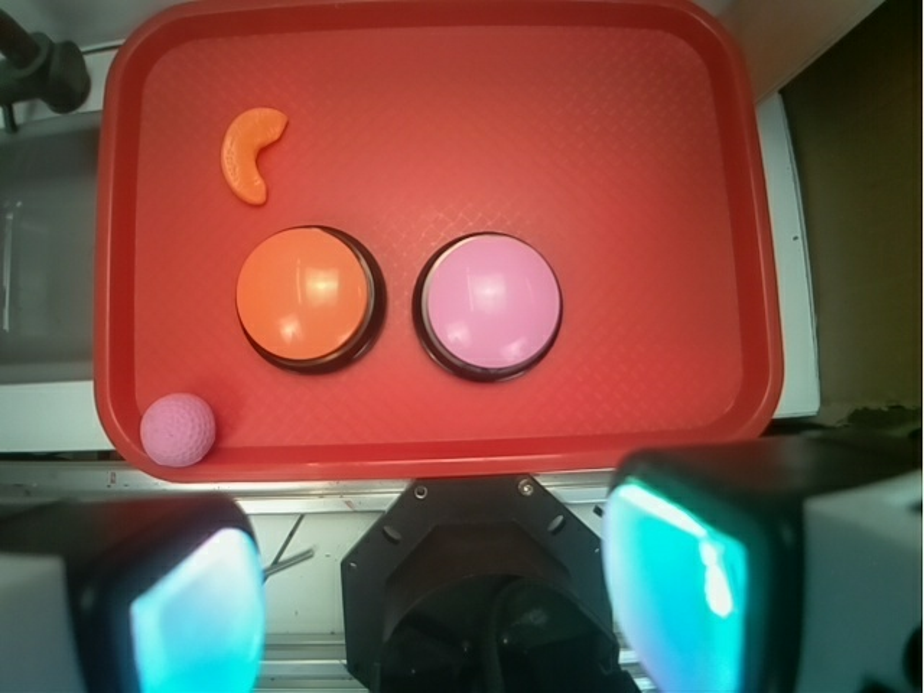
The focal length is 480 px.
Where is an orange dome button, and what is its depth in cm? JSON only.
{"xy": [305, 296], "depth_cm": 25.0}
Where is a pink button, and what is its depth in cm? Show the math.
Pixel: (490, 305)
Edges: (436, 359), (540, 255)
Apparent span = sqrt((540 - 436)**2 + (359 - 255)**2) = 147 px
Actual span ~ 8.0 cm
Depth = focal length * actual span / apparent span = 480 * 8.0 / 147 = 26.1 cm
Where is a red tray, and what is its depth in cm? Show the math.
Pixel: (433, 85)
Edges: (97, 241), (771, 241)
Apparent span = 771 - 97 = 674 px
Actual span ~ 41.3 cm
Depth = focal length * actual span / apparent span = 480 * 41.3 / 674 = 29.4 cm
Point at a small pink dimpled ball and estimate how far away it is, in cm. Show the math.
Pixel: (176, 428)
Edges: (140, 430), (215, 430)
Apparent span = 215 - 140 = 75 px
Actual span ~ 3.9 cm
Depth = focal length * actual span / apparent span = 480 * 3.9 / 75 = 25.0 cm
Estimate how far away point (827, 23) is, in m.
0.220
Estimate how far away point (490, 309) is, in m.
0.253
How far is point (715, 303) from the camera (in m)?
0.293
